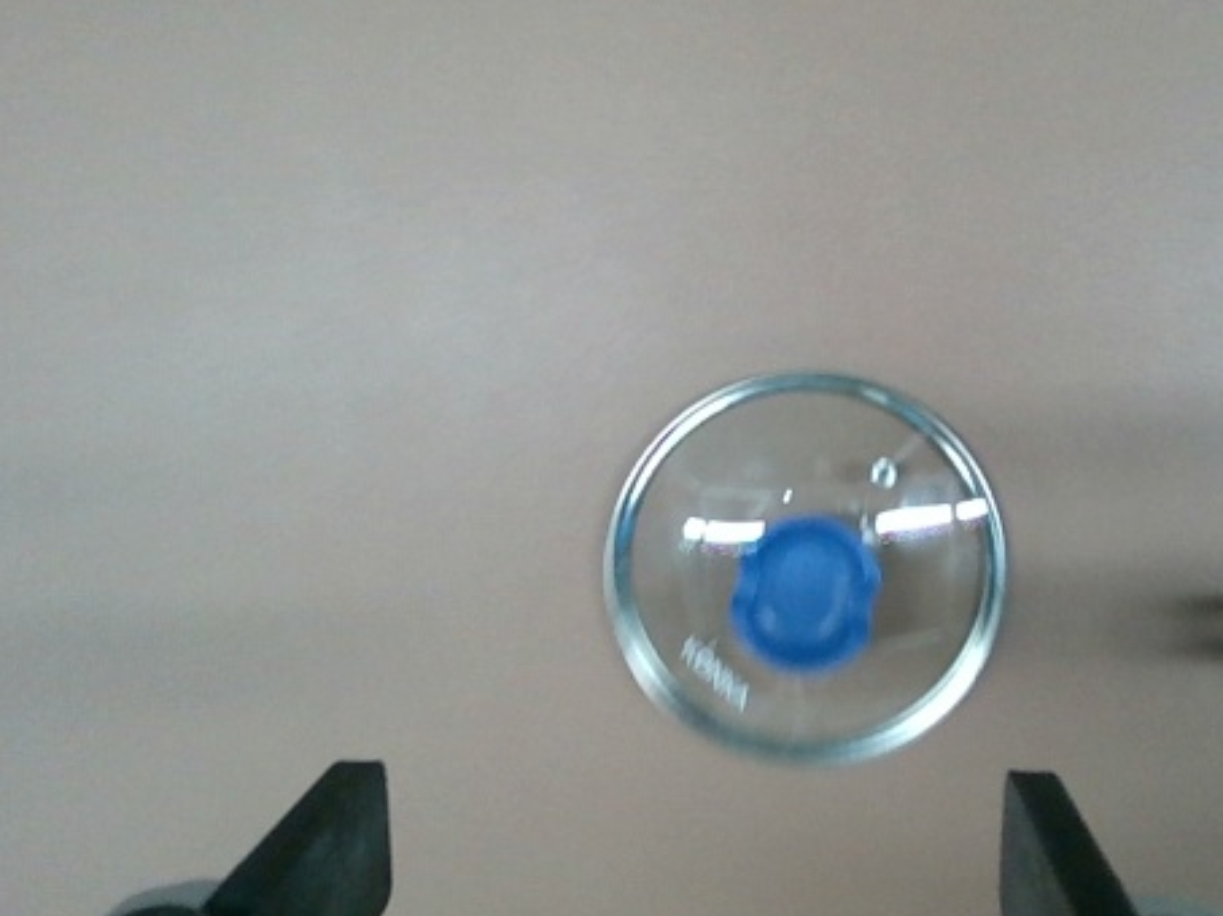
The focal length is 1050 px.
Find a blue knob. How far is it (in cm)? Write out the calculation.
Location: (812, 572)
Endpoints: (790, 670), (820, 519)
Span in pixels = √((820 − 790)² + (670 − 519)²) = 154 px
Actual span ≈ 5.9 cm
Depth = focal length × actual span / span in pixels = 1050 × 5.9 / 154 = 40.2 cm
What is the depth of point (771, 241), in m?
0.452
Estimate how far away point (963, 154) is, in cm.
44.8
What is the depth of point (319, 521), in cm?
46.4
